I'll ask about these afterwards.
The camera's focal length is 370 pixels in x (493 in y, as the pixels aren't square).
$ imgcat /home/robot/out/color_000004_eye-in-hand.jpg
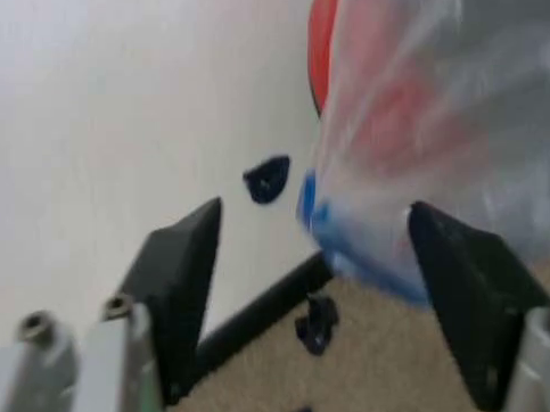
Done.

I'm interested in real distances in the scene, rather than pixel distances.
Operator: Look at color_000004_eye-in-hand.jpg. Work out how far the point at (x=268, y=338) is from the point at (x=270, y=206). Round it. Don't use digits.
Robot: Sixteen centimetres
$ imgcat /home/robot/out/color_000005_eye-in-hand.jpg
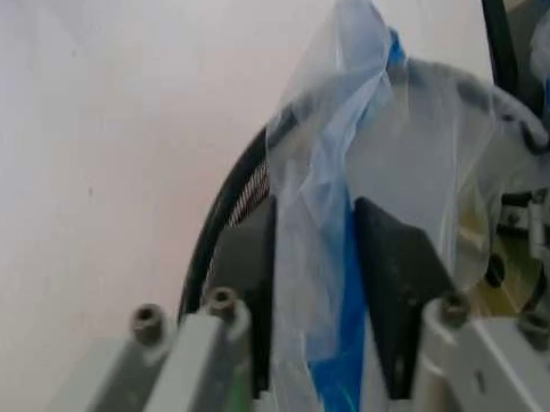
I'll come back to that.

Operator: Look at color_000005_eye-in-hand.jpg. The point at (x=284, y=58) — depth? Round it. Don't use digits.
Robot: Forty-three centimetres
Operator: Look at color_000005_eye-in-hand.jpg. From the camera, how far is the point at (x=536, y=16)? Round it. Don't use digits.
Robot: Ninety centimetres
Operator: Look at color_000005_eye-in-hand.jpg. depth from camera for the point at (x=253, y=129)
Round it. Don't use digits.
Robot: Forty-two centimetres
